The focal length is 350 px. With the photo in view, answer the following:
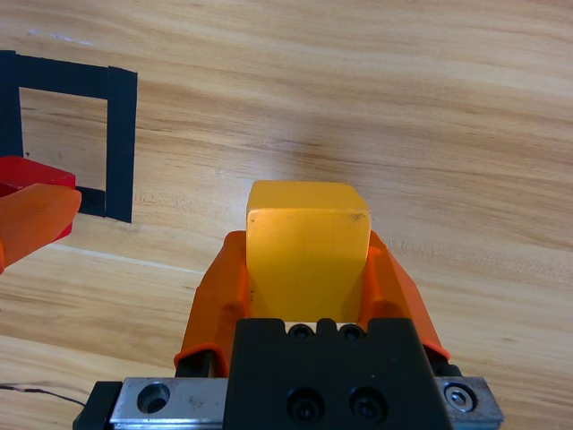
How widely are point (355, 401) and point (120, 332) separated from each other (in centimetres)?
26.5

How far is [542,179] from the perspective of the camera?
21.9 cm

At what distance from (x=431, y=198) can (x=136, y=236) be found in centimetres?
20.8

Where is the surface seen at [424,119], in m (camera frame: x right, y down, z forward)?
(0.086, -0.064, 0.216)

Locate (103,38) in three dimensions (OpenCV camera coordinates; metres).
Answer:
(-0.116, -0.116, 0.220)

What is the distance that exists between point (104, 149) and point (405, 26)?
20.8cm

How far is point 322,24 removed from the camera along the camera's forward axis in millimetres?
206

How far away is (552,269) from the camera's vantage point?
23.5cm

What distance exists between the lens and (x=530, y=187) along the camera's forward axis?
221mm

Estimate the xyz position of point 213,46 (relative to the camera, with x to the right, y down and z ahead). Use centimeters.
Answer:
(-4.5, -10.9, 21.5)

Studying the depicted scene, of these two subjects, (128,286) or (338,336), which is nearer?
(338,336)

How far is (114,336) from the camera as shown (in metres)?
0.282

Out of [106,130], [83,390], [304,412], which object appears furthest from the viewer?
[83,390]

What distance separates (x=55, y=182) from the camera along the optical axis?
7.74 inches

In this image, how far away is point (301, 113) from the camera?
22.1 centimetres

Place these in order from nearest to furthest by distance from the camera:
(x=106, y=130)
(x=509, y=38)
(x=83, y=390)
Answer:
(x=509, y=38)
(x=106, y=130)
(x=83, y=390)

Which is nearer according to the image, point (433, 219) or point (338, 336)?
point (338, 336)

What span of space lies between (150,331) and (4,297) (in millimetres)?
123

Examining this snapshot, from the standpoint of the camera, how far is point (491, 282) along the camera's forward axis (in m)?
0.241

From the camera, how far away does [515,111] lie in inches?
8.25

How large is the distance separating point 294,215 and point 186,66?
154 millimetres

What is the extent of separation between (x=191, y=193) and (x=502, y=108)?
0.205m

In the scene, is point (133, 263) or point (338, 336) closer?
point (338, 336)
